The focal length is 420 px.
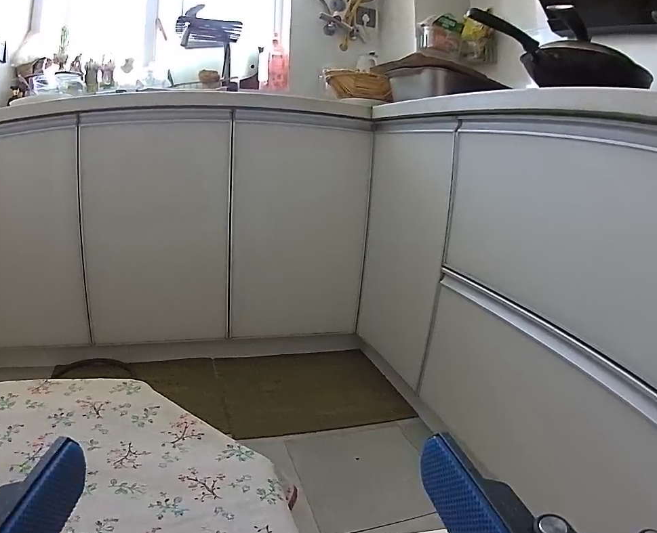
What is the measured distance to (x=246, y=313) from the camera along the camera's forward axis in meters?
1.178

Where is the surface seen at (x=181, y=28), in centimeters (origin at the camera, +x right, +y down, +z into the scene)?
(-44.8, -82.6, 119.1)

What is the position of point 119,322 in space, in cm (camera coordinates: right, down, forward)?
(-57.5, 14.7, 104.9)

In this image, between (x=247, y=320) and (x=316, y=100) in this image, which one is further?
(x=247, y=320)

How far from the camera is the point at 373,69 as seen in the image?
101.7 cm

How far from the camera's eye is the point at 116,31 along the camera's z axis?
53.76 inches

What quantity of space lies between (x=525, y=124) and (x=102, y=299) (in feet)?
3.532

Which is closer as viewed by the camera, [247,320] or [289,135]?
[289,135]

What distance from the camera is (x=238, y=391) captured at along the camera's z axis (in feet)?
3.471

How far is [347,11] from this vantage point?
1.505 m

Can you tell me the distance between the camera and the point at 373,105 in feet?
3.750

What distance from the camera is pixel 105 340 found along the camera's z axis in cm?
104.8

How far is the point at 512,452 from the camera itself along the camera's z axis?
65.4cm

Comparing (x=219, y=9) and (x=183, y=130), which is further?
(x=219, y=9)

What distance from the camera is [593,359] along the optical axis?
0.517 metres

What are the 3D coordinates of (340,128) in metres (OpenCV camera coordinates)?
(0.042, -0.388, 1.133)

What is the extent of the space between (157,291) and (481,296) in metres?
0.813

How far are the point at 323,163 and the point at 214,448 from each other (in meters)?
0.851

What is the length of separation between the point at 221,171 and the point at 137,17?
0.999 metres

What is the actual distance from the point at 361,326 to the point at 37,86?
1.322 m

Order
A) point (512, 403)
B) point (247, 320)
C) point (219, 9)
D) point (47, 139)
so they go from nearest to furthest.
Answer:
point (512, 403) < point (47, 139) < point (247, 320) < point (219, 9)

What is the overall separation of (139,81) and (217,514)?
1591mm

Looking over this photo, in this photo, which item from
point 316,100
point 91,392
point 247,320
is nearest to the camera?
point 91,392
